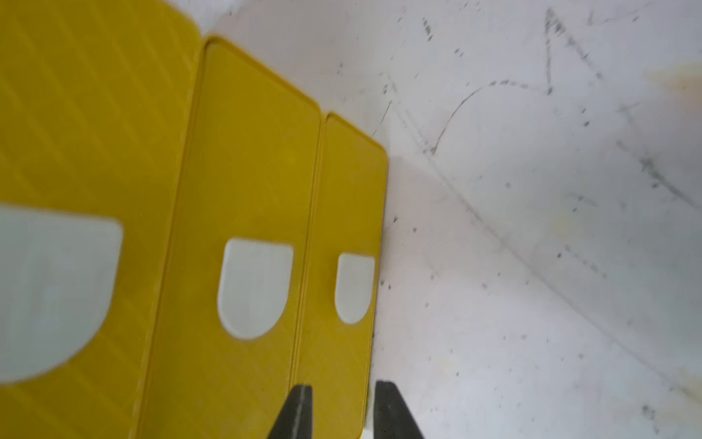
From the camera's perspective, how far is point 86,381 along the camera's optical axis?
0.10 metres

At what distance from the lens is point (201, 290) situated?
0.12m

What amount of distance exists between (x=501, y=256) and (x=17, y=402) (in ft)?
0.68

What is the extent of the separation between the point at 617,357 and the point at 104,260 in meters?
0.21

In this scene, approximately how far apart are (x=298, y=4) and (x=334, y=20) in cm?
6.5

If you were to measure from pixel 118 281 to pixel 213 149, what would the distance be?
2.13 inches

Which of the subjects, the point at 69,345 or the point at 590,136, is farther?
the point at 590,136

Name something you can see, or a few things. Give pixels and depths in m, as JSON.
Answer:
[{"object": "bottom drawer", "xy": [349, 189], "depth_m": 0.204}]

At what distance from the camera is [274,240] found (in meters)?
0.15

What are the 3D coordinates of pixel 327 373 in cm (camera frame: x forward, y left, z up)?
(19.2, 1.4, -8.2)

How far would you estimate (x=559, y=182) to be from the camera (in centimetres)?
18.3

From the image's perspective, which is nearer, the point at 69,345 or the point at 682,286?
the point at 69,345

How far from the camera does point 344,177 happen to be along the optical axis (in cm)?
20.0

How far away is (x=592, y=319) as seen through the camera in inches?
6.56

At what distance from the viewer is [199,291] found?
12.4cm

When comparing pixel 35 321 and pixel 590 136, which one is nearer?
pixel 35 321

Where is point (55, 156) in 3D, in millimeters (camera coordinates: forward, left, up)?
(87, 81, 16)

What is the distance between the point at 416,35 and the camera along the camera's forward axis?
0.818 feet
